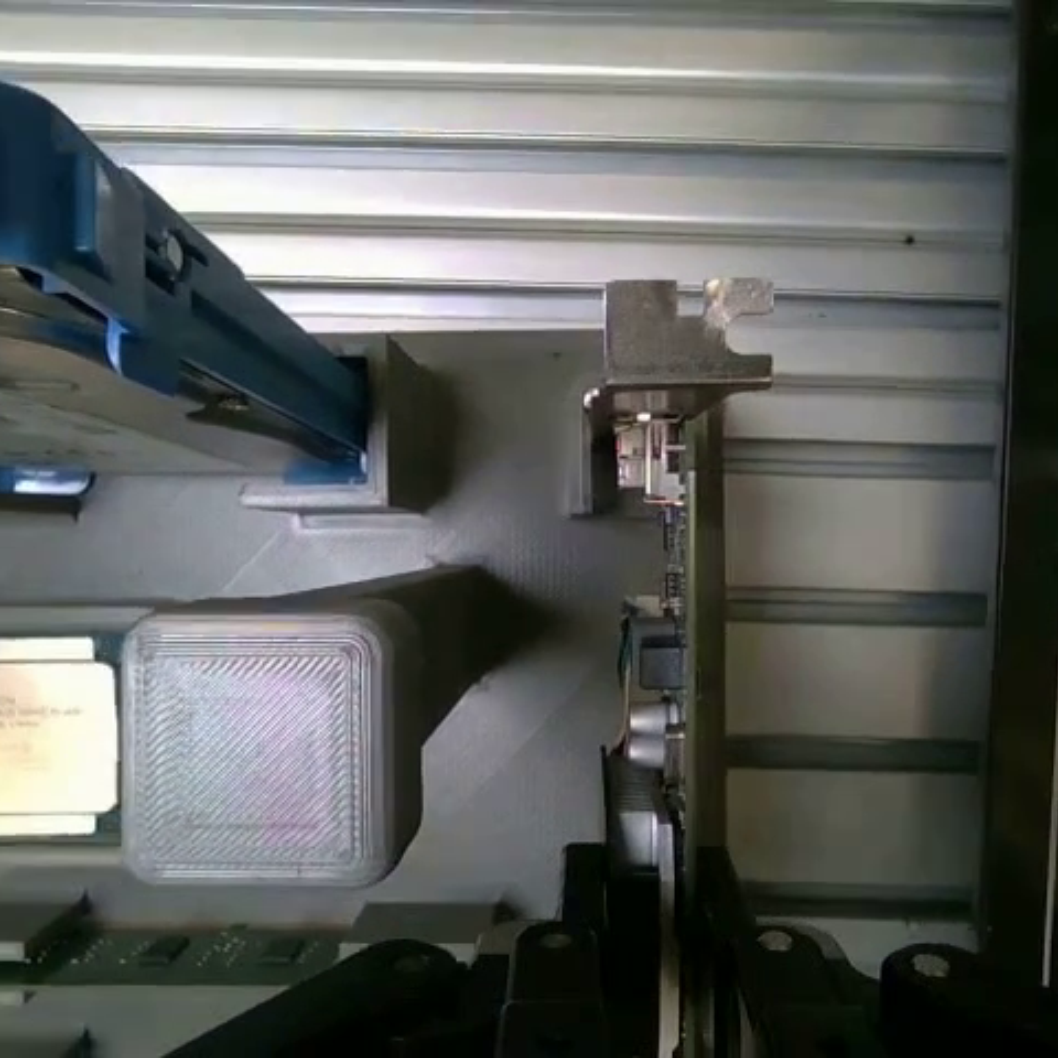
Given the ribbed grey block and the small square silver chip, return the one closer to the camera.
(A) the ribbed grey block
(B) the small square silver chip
A
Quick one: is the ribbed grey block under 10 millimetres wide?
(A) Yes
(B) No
B
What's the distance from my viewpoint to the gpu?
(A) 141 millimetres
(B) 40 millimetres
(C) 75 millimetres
A
